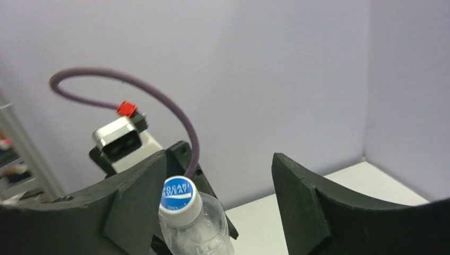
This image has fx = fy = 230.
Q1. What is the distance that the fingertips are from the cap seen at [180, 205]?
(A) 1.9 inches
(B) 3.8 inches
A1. (A) 1.9 inches

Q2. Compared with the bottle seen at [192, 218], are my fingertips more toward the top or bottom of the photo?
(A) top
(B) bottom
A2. (A) top

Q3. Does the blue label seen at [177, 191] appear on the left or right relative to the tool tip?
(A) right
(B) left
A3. (B) left

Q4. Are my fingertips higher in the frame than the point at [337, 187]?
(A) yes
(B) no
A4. (A) yes

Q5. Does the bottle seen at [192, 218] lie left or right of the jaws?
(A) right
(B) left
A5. (B) left

